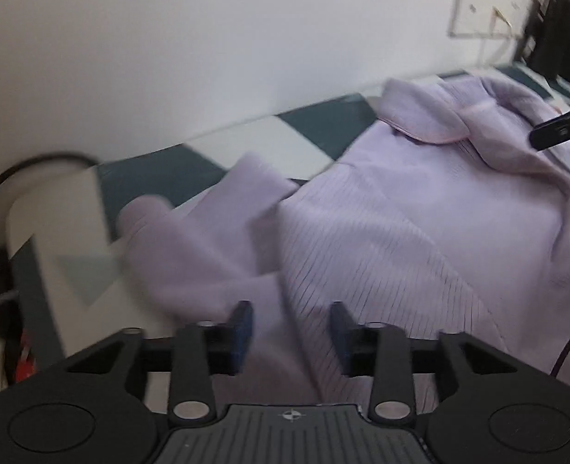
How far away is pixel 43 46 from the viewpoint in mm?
161

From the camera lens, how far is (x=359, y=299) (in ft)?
0.563

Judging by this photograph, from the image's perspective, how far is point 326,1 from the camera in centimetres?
26.7

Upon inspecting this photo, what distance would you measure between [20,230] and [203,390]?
0.239 meters

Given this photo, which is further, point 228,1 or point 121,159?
point 121,159

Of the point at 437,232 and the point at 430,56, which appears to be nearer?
the point at 437,232

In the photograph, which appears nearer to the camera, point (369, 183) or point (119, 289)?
point (119, 289)

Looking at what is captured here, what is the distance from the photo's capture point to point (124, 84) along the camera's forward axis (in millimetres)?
221

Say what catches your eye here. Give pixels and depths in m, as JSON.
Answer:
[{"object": "sleeve", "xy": [206, 223], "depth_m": 0.224}]

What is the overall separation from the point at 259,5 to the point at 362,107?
157mm

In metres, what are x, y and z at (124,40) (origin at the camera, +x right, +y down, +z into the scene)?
(-0.112, -0.132, 0.197)

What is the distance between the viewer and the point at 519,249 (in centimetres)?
22.7

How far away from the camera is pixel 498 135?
0.299m

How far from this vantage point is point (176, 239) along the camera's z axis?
0.201 metres

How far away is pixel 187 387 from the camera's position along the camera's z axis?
0.067 metres

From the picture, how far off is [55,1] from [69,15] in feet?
0.051

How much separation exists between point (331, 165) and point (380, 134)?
6.9 cm

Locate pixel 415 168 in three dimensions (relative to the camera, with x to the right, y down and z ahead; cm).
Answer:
(11.1, -5.4, 28.1)
